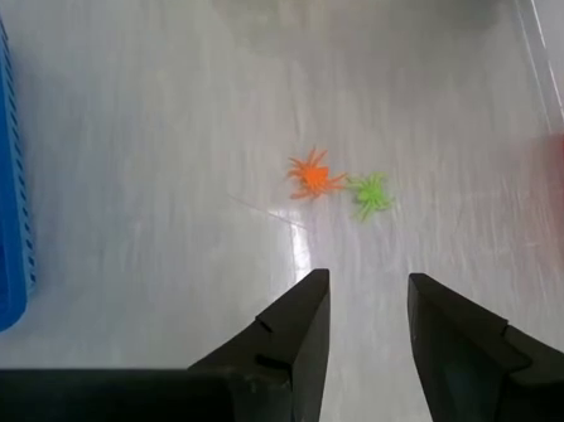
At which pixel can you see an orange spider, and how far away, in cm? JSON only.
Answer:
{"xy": [314, 175], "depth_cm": 23.3}

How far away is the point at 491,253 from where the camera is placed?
0.796ft

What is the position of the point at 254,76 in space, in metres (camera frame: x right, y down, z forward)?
(-0.015, -0.078, 0.241)

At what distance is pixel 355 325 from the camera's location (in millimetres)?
214

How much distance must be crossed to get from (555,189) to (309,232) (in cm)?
18.6

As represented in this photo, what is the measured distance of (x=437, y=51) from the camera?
10.80 inches

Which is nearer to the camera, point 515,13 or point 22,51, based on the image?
point 22,51

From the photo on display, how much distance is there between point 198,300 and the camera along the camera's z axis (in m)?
0.204

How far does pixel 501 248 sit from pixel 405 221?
2.73 inches

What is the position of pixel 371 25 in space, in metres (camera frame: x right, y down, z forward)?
(0.060, -0.124, 0.267)

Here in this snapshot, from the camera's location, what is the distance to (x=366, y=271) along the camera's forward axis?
8.82 inches

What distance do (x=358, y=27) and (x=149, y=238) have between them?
186 mm

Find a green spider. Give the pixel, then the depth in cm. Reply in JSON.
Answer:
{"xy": [367, 193], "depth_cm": 23.7}

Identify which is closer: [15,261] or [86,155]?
[15,261]

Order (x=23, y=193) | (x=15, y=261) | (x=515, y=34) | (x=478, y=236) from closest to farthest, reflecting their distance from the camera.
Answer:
(x=15, y=261)
(x=23, y=193)
(x=478, y=236)
(x=515, y=34)

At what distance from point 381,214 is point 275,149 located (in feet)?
0.236

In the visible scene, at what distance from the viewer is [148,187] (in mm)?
213

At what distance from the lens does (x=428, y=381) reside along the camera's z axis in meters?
0.082

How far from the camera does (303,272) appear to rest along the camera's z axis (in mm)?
217
